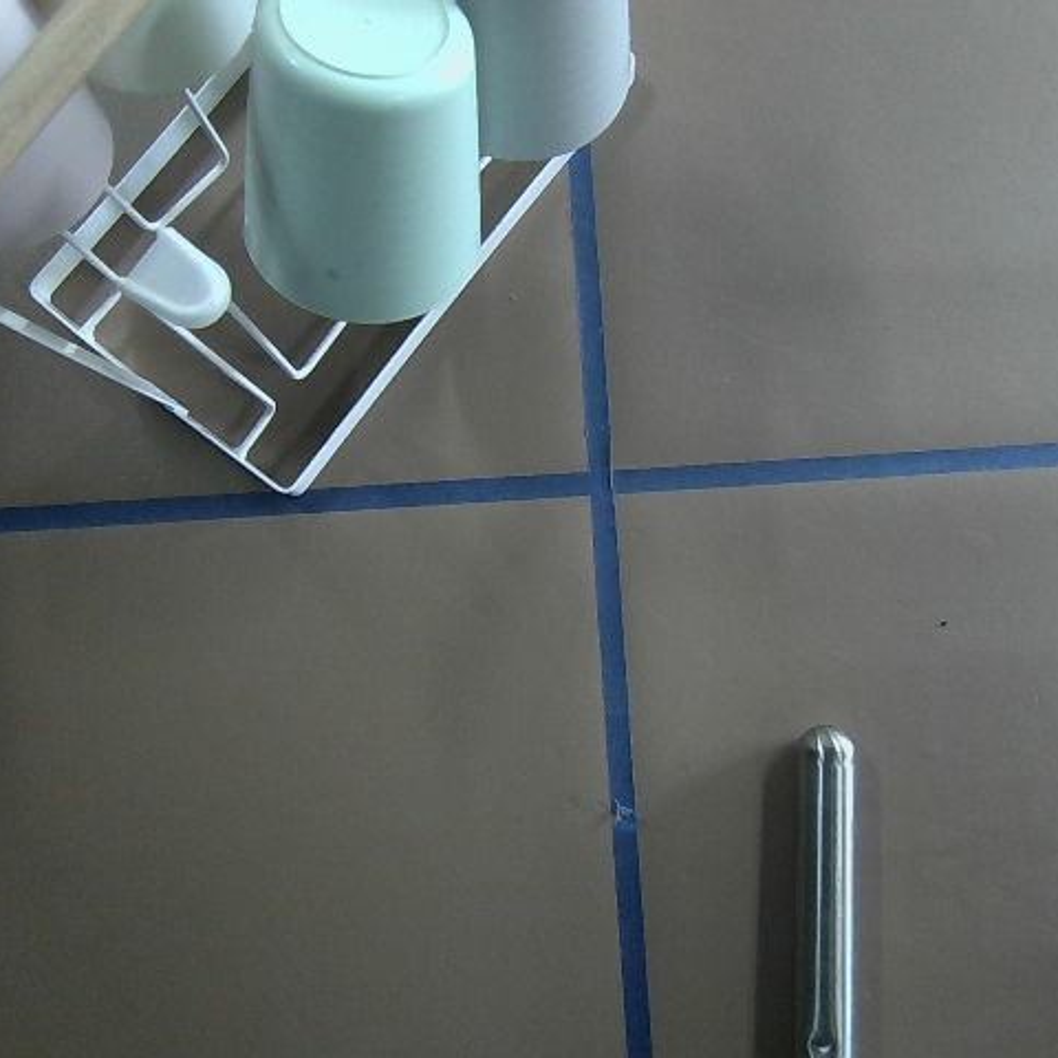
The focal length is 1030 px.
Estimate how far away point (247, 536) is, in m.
0.41
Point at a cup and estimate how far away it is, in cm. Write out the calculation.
Pixel: (362, 214)
Opposite edges: (245, 162), (477, 162)
Size in pixels = 477 - 245 = 232 px
Physical size ≈ 6.5 cm
Depth = focal length · physical size / size in pixels = 1030 · 6.5 / 232 = 28.9 cm
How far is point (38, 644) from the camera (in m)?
0.40
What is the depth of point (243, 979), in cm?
39.6
